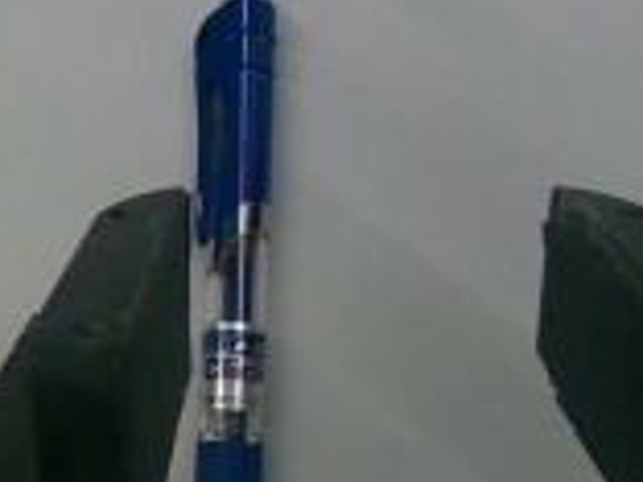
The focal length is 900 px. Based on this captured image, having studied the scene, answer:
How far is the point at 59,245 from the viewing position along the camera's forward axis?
17.4cm

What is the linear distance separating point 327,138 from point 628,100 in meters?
0.059

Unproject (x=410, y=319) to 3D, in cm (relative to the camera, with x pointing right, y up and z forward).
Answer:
(1.6, -1.4, 16.9)

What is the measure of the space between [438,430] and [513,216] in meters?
0.043

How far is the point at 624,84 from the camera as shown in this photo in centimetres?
17.8

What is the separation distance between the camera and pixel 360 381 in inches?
6.55

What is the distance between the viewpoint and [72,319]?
0.078 meters

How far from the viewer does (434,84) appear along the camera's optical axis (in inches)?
7.08

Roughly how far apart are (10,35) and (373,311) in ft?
0.316

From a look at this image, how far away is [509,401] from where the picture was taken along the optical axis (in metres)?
0.164

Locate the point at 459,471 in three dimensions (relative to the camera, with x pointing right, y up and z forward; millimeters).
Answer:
(24, -41, 162)

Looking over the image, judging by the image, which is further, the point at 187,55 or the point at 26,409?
the point at 187,55

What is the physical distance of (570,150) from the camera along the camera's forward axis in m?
0.176

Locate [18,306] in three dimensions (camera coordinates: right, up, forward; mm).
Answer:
(-59, -13, 172)

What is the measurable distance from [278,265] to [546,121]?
2.35 inches

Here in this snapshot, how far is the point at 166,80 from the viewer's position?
18.2 cm

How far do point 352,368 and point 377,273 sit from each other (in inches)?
0.73

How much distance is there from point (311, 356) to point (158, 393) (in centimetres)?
8.5

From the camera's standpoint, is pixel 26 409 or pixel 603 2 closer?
pixel 26 409

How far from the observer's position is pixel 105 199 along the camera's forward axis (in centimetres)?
17.6
